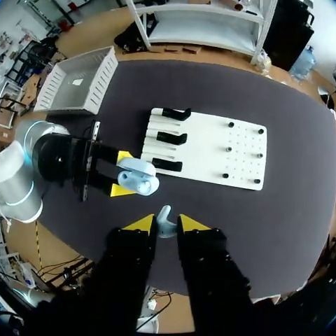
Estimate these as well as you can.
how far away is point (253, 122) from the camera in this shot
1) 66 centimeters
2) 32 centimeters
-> 2)
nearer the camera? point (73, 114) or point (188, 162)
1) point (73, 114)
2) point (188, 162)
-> 2)
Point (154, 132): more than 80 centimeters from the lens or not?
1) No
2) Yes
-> 1)
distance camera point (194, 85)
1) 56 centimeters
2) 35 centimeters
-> 2)
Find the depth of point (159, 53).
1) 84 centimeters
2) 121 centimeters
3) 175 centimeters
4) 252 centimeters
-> 2)
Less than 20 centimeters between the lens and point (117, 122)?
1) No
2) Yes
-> 1)
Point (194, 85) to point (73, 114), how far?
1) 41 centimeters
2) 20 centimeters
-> 1)
